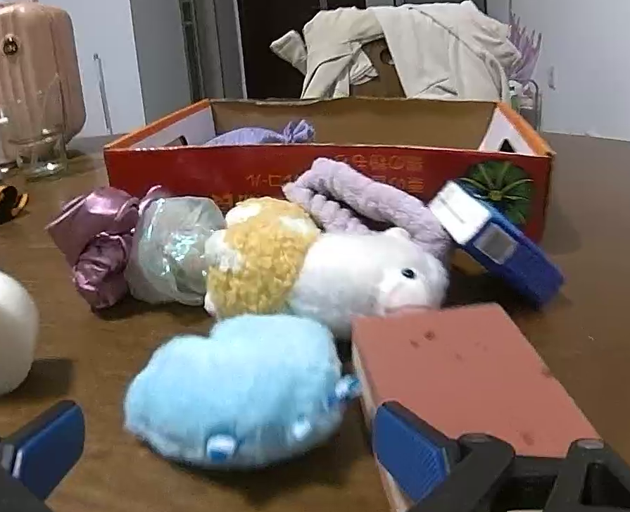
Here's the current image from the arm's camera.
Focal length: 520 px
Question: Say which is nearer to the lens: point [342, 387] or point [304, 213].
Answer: Point [342, 387].

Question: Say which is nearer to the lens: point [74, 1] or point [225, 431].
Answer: Point [225, 431].

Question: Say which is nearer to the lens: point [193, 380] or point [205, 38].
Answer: Point [193, 380].

